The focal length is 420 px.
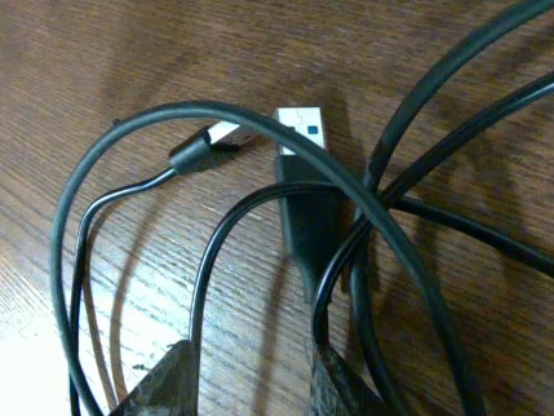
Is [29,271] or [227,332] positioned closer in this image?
[227,332]

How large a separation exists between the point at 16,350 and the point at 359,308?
0.164 metres

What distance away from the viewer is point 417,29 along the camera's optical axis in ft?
0.343

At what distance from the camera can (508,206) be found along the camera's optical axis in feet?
0.304

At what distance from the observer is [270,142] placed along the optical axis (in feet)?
0.404

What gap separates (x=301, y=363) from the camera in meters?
0.114

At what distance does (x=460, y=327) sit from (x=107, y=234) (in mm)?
122

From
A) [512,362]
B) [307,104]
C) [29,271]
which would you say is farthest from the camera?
[29,271]

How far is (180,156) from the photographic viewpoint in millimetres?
124

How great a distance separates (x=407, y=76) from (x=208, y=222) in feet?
0.233

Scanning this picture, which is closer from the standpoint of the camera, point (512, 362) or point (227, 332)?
point (512, 362)

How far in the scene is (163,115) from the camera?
0.415 feet

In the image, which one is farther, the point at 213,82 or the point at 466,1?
the point at 213,82

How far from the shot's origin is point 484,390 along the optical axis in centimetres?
9.2

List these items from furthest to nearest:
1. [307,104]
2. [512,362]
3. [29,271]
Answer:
[29,271], [307,104], [512,362]

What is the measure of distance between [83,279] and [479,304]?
13.9 cm

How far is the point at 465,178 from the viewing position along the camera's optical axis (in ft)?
0.319

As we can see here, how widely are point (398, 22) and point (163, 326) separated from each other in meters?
0.115

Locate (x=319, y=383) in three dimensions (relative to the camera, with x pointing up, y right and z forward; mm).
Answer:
(-38, 9, 91)

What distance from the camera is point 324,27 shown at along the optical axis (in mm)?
117

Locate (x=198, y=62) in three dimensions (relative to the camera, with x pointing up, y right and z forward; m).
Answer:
(0.049, -0.026, 0.139)

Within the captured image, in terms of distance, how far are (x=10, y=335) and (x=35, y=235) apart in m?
0.048

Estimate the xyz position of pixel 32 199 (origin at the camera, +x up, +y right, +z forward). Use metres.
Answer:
(0.004, -0.110, 0.182)
